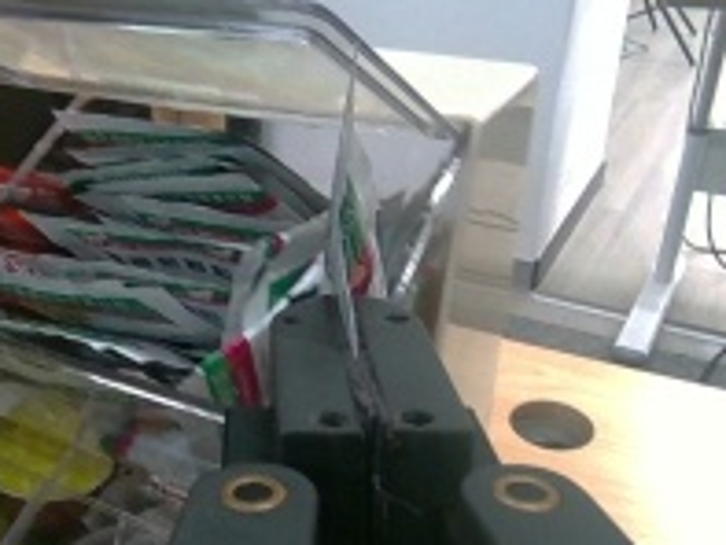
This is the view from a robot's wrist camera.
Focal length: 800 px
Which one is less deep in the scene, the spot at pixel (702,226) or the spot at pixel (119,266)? The spot at pixel (119,266).
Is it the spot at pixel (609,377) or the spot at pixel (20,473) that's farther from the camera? The spot at pixel (609,377).
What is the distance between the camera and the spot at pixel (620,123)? 3.19 m.
